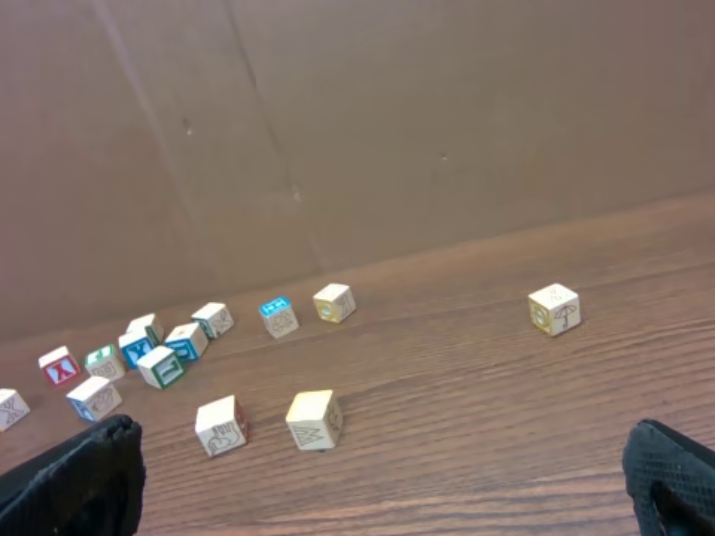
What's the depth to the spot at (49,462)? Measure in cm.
7.5cm
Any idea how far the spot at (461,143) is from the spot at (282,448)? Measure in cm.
38.5cm
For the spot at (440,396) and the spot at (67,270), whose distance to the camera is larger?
the spot at (67,270)
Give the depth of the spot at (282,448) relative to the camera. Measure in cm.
37.7cm
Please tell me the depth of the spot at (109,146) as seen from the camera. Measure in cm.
62.4cm
